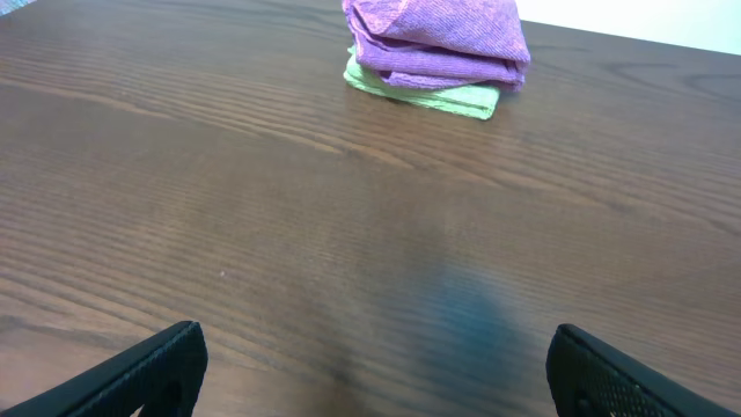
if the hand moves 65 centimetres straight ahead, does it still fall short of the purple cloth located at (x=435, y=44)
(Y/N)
N
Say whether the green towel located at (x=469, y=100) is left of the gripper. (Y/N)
N
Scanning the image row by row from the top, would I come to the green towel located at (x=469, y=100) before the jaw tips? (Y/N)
Y
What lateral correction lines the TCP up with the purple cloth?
right by 5.3 centimetres
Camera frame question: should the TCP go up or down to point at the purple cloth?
up
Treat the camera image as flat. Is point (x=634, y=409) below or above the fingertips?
below
